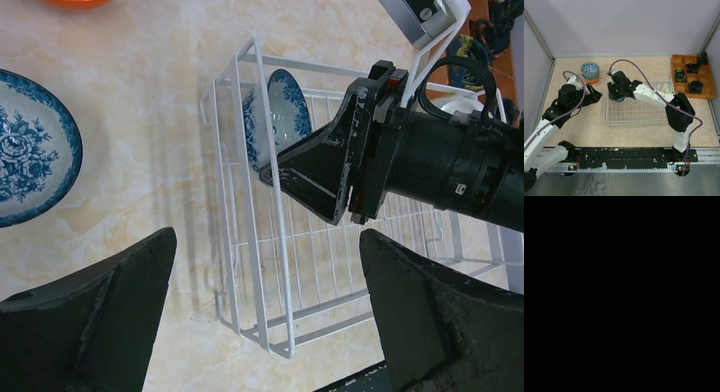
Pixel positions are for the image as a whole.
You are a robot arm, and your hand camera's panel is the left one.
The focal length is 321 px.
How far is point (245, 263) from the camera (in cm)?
37.8
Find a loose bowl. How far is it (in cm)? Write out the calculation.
Pixel: (24, 156)
Endpoints: (40, 86), (40, 214)
Size in pixels = 214 − 86 = 128 px
Actual size ≈ 9.9 cm
Depth = focal length × actual size / size in pixels = 321 × 9.9 / 128 = 24.8 cm
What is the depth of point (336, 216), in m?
0.233
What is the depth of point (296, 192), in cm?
25.6
